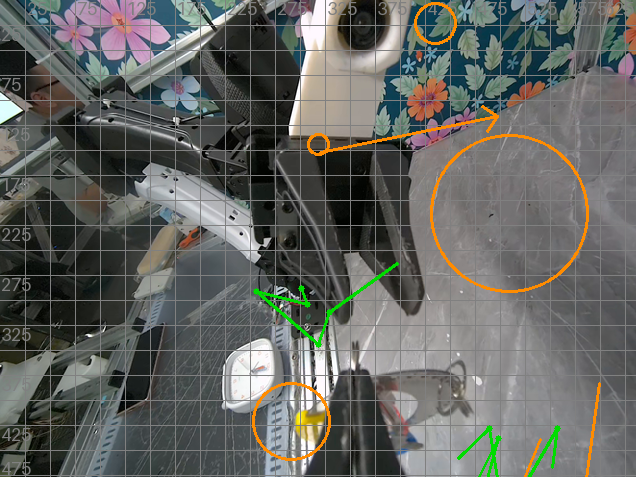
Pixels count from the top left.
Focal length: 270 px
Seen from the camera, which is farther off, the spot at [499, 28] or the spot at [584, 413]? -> the spot at [499, 28]
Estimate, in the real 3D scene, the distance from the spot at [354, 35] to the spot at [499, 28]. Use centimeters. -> about 68.1 cm
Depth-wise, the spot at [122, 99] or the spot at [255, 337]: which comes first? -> the spot at [122, 99]
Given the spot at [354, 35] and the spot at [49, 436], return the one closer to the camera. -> the spot at [354, 35]
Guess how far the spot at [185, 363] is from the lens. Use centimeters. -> about 59.7 cm
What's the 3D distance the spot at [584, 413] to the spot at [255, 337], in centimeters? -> about 49.6 cm
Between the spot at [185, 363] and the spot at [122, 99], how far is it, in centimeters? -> about 47.0 cm
